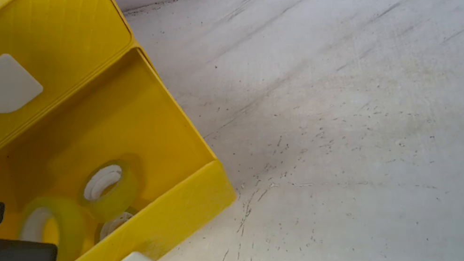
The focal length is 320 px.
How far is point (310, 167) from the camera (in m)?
0.315
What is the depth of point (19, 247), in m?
0.155
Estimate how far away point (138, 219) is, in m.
0.192
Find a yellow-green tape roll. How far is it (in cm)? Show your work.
Pixel: (106, 203)
Opposite edges: (87, 208), (133, 172)
Size in pixels = √((133 − 87)² + (208 − 172)²) = 58 px
True size ≈ 4.4 cm
Distance from the camera = focal length × true size / size in pixels = 320 × 4.4 / 58 = 24.3 cm
